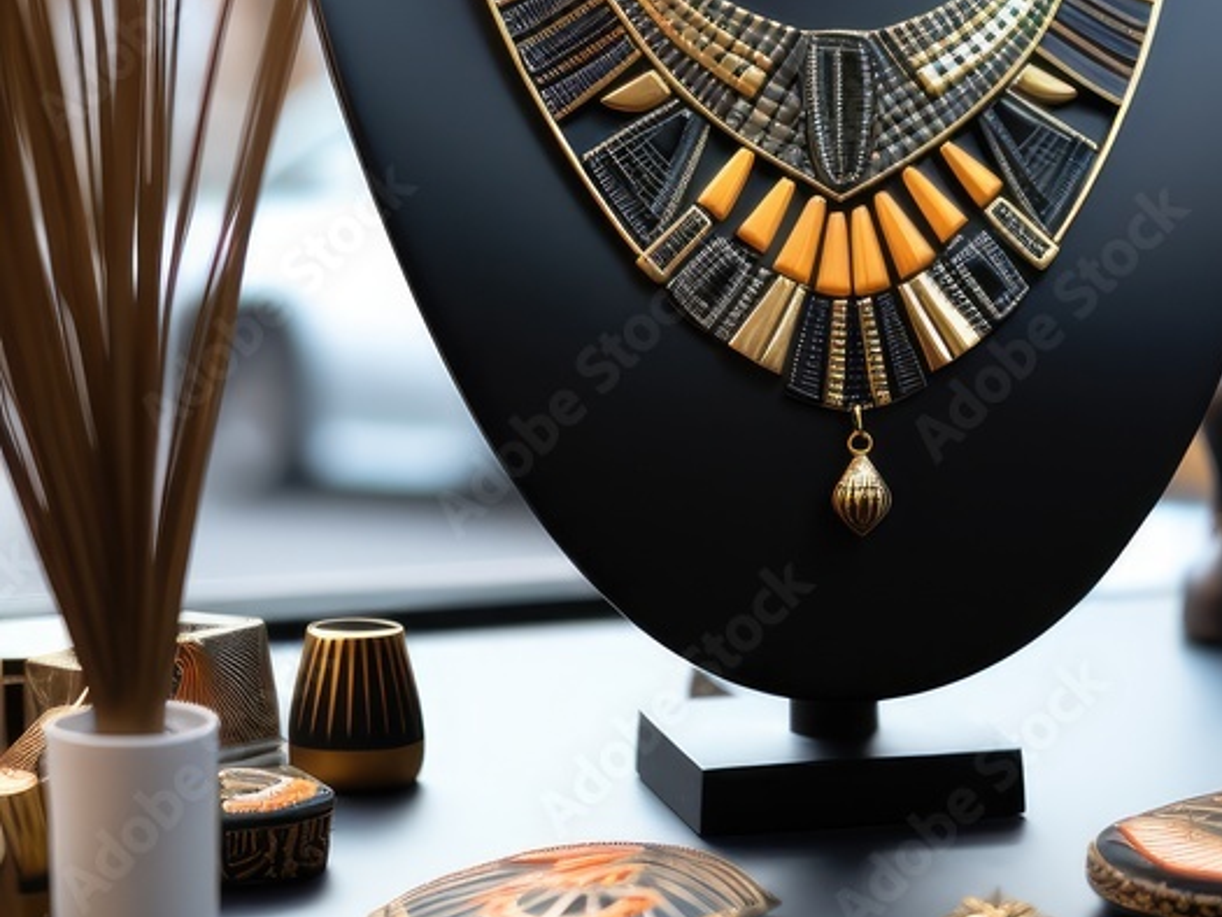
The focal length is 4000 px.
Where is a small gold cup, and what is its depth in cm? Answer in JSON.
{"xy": [357, 706], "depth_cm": 106.5}
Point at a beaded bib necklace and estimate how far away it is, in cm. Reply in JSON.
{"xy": [825, 124], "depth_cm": 102.0}
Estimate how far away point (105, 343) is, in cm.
90.7
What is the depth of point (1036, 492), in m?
1.013
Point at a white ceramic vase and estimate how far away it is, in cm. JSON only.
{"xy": [133, 859], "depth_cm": 90.8}
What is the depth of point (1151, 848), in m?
0.969
